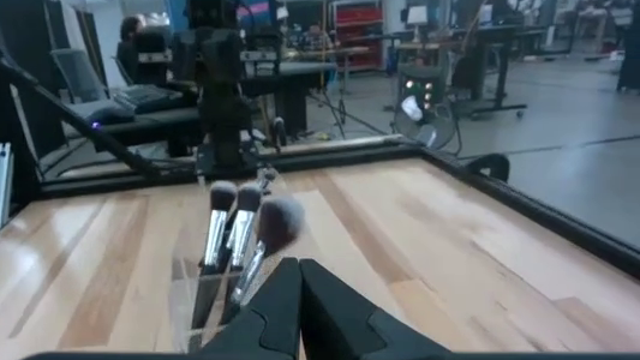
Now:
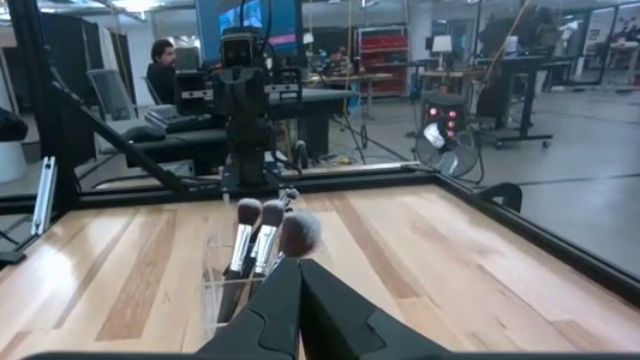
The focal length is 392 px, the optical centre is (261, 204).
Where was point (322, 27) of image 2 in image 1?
[296, 1]
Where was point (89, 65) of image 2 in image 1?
[53, 45]
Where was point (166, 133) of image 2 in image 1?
[135, 114]
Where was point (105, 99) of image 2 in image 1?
[72, 81]
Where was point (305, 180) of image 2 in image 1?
[284, 158]
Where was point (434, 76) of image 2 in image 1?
[409, 48]
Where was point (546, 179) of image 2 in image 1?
[521, 148]
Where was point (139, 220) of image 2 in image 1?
[108, 209]
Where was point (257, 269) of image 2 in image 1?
[234, 261]
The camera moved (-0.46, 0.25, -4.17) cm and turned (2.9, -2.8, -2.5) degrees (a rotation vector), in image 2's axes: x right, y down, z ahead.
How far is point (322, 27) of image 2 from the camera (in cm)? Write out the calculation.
Match in image 1: (296, 1)
Lens distortion: small
Without the rotation = (296, 1) rotated by (-2.9, 2.8, 2.5) degrees = (323, 26)
Shift in x = 323 - 322 = 1 px, too small to triangulate
Depth by eye: about 407.8 cm
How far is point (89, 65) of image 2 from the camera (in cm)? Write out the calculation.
Match in image 1: (53, 45)
Lens distortion: small
Without the rotation = (53, 45) rotated by (-2.9, 2.8, 2.5) degrees = (87, 63)
Shift in x = 87 - 89 = -2 px, too small to triangulate
Depth by eye: about 331.1 cm
